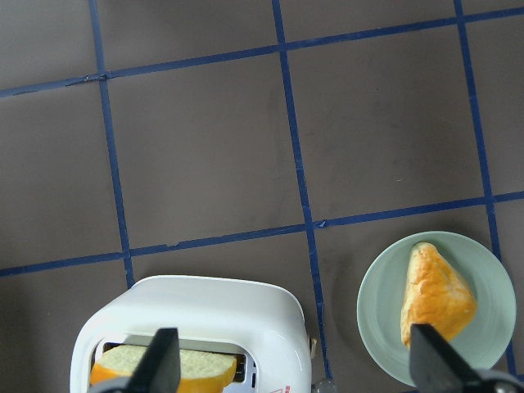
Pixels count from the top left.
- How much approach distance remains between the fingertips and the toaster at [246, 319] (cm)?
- about 18.8 cm
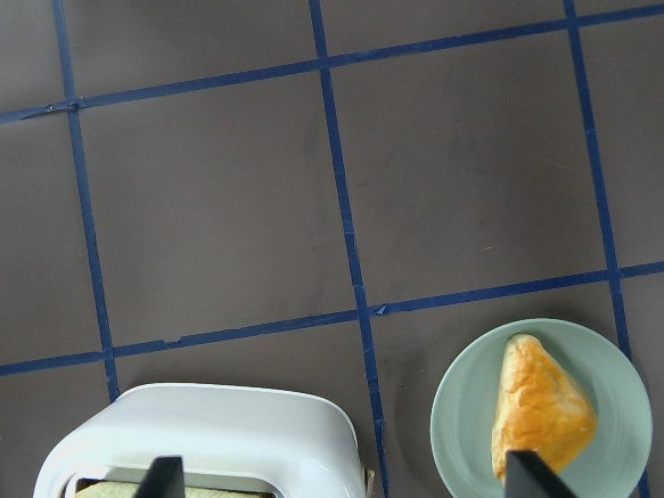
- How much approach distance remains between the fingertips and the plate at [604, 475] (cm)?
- about 31.7 cm
